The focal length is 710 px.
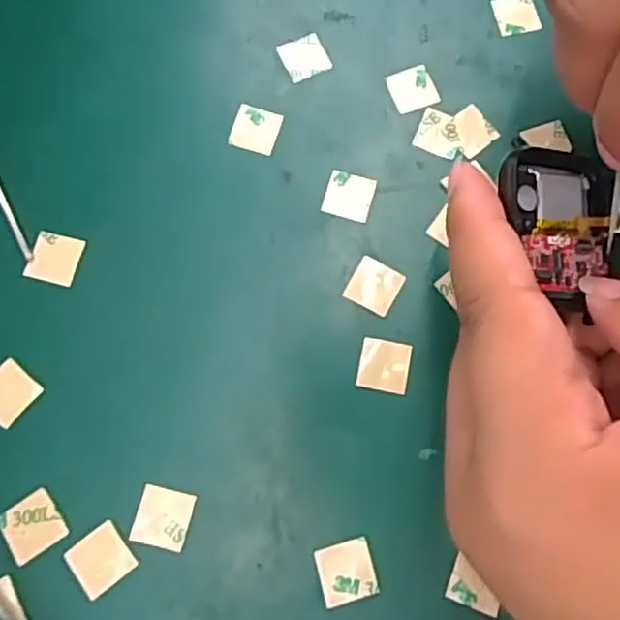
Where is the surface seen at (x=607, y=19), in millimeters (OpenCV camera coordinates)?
(65, -64, 146)

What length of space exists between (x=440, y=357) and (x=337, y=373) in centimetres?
3.2

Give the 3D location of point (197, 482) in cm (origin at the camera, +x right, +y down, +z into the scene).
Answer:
(-3.2, 5.0, 21.7)

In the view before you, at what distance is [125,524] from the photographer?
0.216 m

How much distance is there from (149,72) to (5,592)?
0.167 metres

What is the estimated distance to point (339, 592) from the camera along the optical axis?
20.9cm

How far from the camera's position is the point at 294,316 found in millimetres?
227

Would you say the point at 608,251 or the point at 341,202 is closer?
the point at 608,251

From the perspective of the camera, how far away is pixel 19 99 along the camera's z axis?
244 mm

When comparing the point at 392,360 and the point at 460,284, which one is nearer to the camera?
the point at 460,284

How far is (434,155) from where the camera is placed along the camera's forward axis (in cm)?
23.4

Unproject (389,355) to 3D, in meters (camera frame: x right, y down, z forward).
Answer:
(0.025, 0.014, 0.221)

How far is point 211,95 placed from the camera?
0.801ft

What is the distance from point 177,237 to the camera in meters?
0.233

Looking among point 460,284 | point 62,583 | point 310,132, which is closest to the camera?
point 460,284

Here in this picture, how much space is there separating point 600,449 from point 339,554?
0.095 m

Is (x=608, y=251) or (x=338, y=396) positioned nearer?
(x=608, y=251)

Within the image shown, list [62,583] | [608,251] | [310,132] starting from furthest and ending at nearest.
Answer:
[310,132]
[62,583]
[608,251]

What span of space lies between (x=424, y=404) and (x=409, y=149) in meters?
0.084

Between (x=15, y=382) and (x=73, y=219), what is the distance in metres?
0.053

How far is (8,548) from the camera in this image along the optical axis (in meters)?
0.216

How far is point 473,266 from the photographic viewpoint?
0.168 meters

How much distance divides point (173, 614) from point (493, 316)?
0.126 meters
